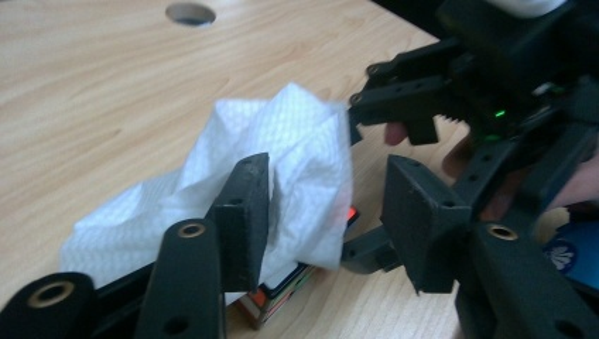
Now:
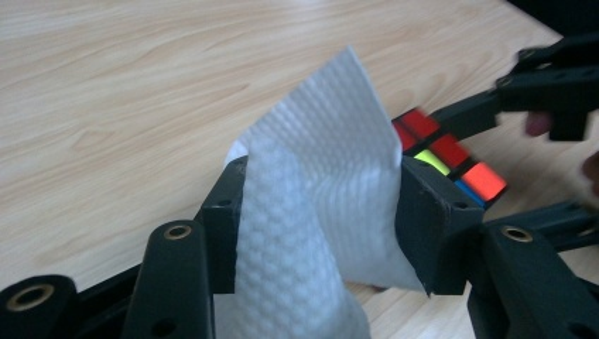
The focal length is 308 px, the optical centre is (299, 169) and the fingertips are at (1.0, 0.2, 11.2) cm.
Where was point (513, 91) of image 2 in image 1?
[364, 106]
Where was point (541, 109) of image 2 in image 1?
[393, 120]
